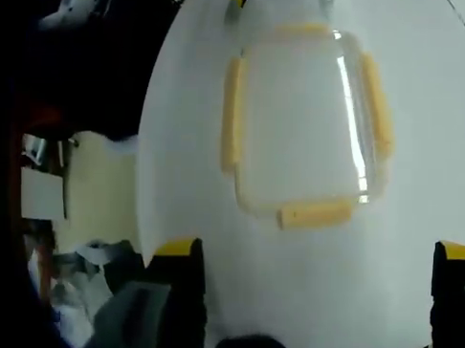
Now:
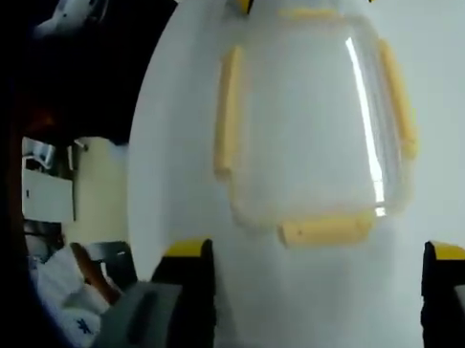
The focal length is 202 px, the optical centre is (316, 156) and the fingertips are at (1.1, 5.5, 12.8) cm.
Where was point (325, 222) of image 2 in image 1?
[316, 207]
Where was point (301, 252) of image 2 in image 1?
[296, 232]
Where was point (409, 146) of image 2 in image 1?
[384, 147]
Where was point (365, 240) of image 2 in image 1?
[349, 222]
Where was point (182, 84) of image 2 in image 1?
[188, 87]
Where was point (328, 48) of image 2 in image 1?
[321, 61]
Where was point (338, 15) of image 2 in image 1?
[329, 30]
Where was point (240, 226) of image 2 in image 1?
[245, 212]
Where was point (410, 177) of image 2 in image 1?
[386, 172]
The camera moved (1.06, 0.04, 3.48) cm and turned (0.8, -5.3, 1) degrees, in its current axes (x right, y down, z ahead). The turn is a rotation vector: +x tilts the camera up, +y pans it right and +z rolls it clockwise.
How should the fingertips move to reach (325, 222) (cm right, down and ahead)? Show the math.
Same point in image 1: (316, 207)
Lens distortion: too large to triangulate
Estimated depth: about 14.6 cm
Right of the camera = (x - centre x) * depth / focal length = (325 - 316) * 14.6 / 202 = 0.7 cm
Down from the camera = (y - centre y) * depth / focal length = (222 - 156) * 14.6 / 202 = 4.8 cm
Offset = (right, down, depth) - fingertips = (0.7, 4.8, 14.6) - (1.1, 5.5, 12.8) = (-0.4, -0.7, 1.8) cm
Is that point where the fingertips would close? no
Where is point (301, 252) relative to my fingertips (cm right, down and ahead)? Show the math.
Same point in image 1: (296, 232)
Lens distortion: too large to triangulate
Estimated depth: about 14.1 cm
Right of the camera: about -1.1 cm
Down from the camera: about 7.3 cm
Offset = (right, down, depth) - fingertips = (-1.1, 7.3, 14.1) - (1.1, 5.5, 12.8) = (-2.2, 1.8, 1.3) cm
Is that point where the fingertips would close? maybe
